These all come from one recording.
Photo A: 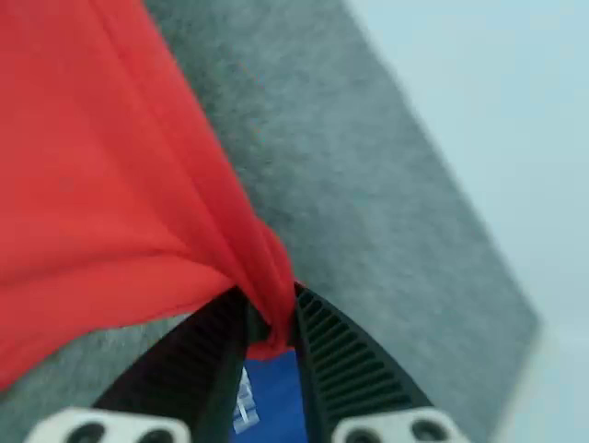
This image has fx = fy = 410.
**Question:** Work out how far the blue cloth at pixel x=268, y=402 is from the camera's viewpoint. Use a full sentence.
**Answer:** The blue cloth at pixel x=268, y=402 lies at roughly 12.4 in from the camera.

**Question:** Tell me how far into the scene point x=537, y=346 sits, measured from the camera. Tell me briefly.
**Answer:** From the lens, point x=537, y=346 is about 22.2 in away.

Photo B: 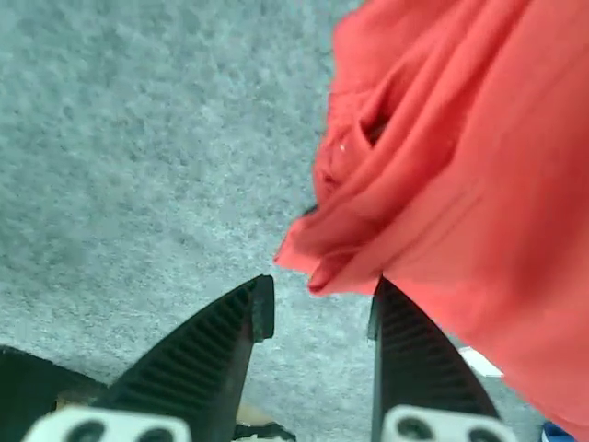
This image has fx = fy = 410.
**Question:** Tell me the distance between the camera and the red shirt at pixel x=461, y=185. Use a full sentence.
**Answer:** From the viewpoint of this photo, the red shirt at pixel x=461, y=185 is 4.9 in away.

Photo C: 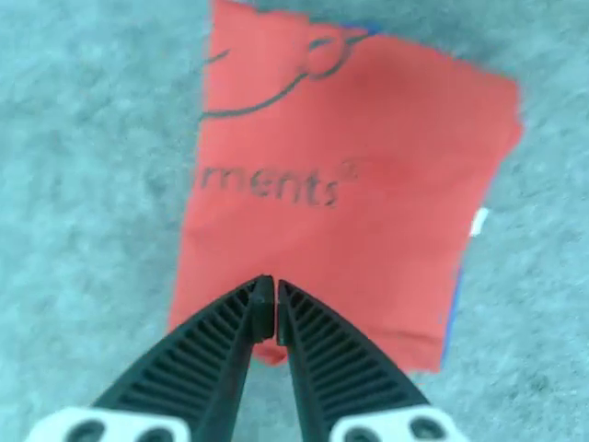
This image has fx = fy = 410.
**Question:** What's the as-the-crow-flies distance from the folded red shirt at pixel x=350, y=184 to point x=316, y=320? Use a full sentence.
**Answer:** As the crow flies, the folded red shirt at pixel x=350, y=184 to point x=316, y=320 is 4.3 in.

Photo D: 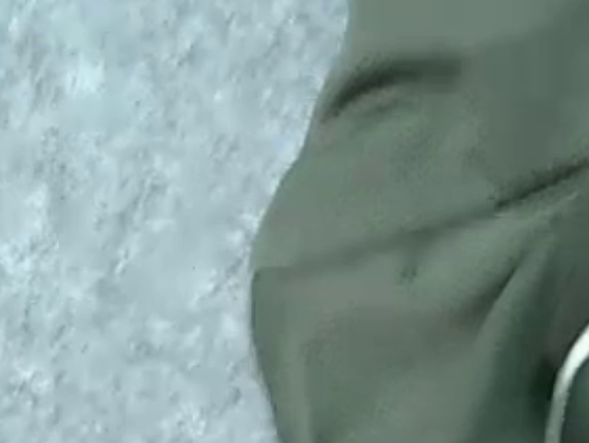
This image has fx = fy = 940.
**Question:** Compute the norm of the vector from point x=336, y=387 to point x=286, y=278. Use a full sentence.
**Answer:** Measured in 3D, the distance from point x=336, y=387 to point x=286, y=278 is 0.9 in.

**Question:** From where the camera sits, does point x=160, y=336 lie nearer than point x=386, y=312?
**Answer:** no

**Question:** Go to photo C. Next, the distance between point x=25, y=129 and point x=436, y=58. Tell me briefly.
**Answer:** From point x=25, y=129 to point x=436, y=58 it is 8.5 in.

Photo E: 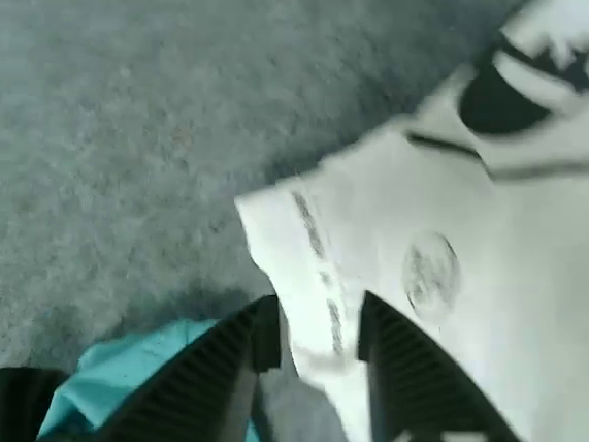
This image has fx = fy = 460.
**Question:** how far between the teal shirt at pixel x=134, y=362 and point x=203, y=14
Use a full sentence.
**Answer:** As the crow flies, the teal shirt at pixel x=134, y=362 to point x=203, y=14 is 6.9 in.

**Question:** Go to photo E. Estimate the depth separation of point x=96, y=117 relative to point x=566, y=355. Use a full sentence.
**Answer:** Along the optical axis, point x=96, y=117 lies beyond point x=566, y=355 by 3.2 in.

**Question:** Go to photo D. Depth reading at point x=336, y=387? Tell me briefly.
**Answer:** Point x=336, y=387 lies at roughly 6.9 in from the camera.

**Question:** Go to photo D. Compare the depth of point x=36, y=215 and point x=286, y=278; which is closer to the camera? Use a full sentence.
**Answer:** Of point x=286, y=278 and point x=36, y=215, the one nearer the lens is point x=286, y=278.

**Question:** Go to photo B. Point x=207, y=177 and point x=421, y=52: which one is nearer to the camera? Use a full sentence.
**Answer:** Of point x=207, y=177 and point x=421, y=52, nearest the camera position is point x=421, y=52.

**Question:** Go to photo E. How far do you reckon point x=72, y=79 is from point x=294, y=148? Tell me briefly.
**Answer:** From point x=72, y=79 to point x=294, y=148 it is 5.5 in.

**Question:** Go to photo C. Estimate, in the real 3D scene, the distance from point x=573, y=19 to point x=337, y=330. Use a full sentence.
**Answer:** A string stretched from point x=573, y=19 to point x=337, y=330 would measure 9.0 in.

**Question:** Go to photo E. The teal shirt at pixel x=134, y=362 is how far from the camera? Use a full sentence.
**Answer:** From where the picture was taken, the teal shirt at pixel x=134, y=362 is about 8.5 in away.

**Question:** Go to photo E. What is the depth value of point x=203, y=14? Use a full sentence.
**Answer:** The estimated depth of point x=203, y=14 from the camera is 9.5 in.

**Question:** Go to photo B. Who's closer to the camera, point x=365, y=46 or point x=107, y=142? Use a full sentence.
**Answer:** Between point x=365, y=46 and point x=107, y=142, the one closer to the camera is point x=365, y=46.

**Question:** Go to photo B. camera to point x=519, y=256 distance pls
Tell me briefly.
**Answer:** The depth of point x=519, y=256 is 5.4 in.

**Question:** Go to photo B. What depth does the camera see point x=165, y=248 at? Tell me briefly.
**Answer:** The photo places point x=165, y=248 at a depth of 6.3 in.

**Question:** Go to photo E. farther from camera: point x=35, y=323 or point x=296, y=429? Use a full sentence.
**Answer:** As for point x=35, y=323 and point x=296, y=429, the farther away is point x=35, y=323.

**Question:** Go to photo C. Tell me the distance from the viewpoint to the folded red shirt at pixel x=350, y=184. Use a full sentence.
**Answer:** The estimated depth of the folded red shirt at pixel x=350, y=184 from the camera is 8.2 in.

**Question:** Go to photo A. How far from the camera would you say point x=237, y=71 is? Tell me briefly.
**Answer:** The depth of point x=237, y=71 is 13.4 in.

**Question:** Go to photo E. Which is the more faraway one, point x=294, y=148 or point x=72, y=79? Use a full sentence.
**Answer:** Of the two, point x=294, y=148 and point x=72, y=79, the farther is point x=72, y=79.

